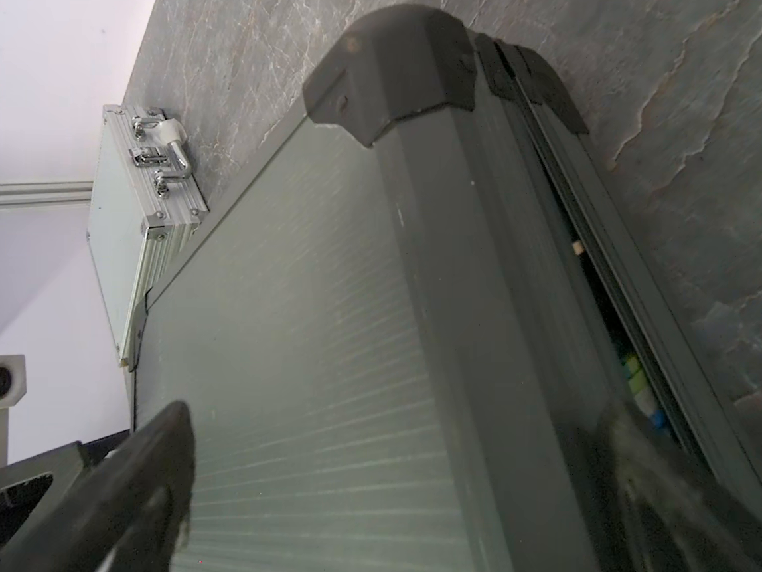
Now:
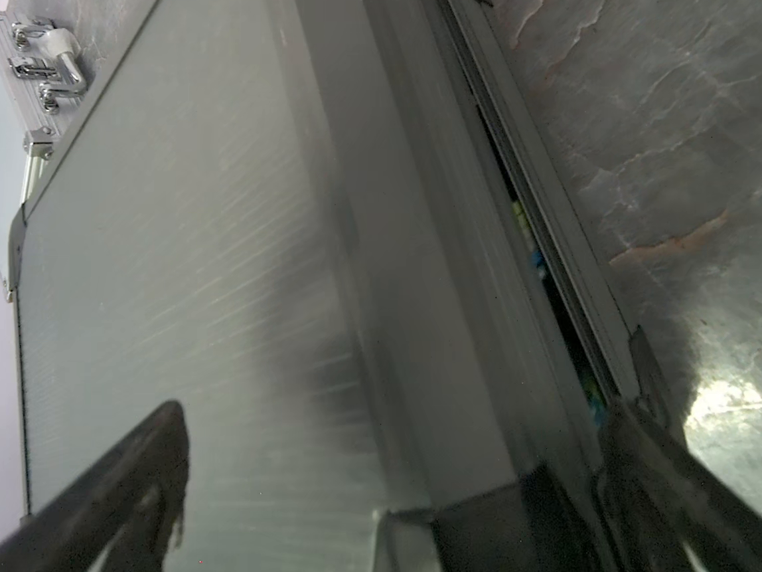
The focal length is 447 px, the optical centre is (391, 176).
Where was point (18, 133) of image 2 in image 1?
[136, 217]
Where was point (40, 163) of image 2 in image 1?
[154, 246]
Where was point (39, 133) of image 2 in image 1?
[153, 217]
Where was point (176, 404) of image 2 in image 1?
on the gripper
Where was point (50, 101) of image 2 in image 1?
[162, 187]
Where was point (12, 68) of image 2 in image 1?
[132, 158]
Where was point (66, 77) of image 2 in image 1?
[174, 163]
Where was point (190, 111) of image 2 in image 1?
[313, 259]
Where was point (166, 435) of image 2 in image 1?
on the gripper
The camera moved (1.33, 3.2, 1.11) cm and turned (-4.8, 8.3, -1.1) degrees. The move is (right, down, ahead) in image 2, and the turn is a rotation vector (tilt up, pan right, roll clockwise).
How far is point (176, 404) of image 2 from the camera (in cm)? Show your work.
In image 1: it moves with the camera, so can't triangulate
Estimated depth ~ 9.2 cm
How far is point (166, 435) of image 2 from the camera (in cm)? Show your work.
In image 1: it moves with the camera, so can't triangulate
Estimated depth ~ 8.6 cm
